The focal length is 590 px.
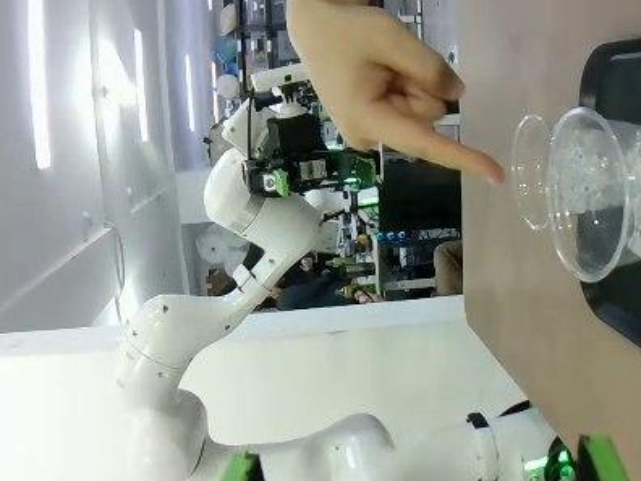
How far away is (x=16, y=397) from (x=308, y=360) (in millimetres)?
779

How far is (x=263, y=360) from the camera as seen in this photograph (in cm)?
139.9

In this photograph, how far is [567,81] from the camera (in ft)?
2.178

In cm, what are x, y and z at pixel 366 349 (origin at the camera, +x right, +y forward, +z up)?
(11.0, 140.8, -26.2)

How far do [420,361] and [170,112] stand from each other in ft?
14.084

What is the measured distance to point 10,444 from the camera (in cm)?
138.3

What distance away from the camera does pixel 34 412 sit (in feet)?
4.524

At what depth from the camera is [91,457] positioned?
1.397 m

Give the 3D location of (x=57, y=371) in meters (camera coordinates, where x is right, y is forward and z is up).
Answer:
(-0.672, 1.376, -0.321)

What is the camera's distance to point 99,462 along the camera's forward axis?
1.400m

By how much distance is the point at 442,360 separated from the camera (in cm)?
142.0

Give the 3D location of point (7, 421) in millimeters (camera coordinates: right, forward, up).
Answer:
(-846, 1377, -467)

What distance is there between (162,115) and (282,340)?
401.0 cm

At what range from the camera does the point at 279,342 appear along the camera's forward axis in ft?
4.586

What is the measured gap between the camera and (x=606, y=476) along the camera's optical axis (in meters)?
0.131
